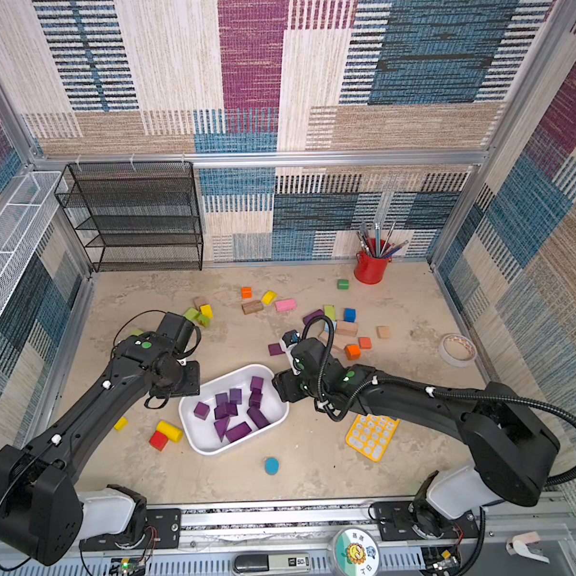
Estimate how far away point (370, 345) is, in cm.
102.4
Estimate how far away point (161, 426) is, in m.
0.87
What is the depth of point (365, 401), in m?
0.60
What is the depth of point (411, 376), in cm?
96.3
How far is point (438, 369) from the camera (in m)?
0.98
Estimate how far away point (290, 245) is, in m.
1.23
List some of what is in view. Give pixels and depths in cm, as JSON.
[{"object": "small purple cube", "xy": [201, 411], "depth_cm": 89.6}, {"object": "blue round block", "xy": [272, 465], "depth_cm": 81.3}, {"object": "yellow small block", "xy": [270, 296], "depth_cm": 114.1}, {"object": "brown wooden brick", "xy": [251, 306], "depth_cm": 110.6}, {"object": "red cube block", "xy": [159, 440], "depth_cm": 85.9}, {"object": "yellow cylinder block", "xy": [173, 433], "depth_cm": 86.0}]
